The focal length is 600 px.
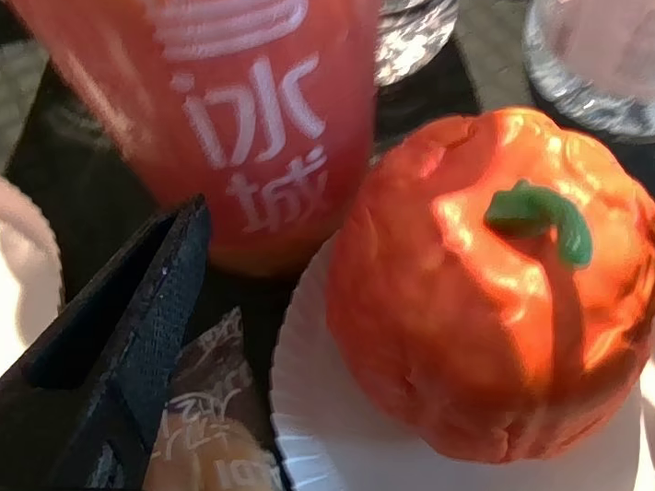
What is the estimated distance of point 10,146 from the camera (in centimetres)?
22.1

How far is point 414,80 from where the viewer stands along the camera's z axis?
0.221 m

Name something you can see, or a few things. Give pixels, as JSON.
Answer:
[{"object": "snack packet", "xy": [214, 450]}, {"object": "white paper plate", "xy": [369, 477]}, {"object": "red cup", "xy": [214, 35]}]

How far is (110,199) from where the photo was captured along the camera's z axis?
21.0 centimetres

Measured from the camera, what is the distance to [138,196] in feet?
0.688

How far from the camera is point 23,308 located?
0.180 meters

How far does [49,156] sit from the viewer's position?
0.717 feet

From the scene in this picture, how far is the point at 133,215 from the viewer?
0.680ft
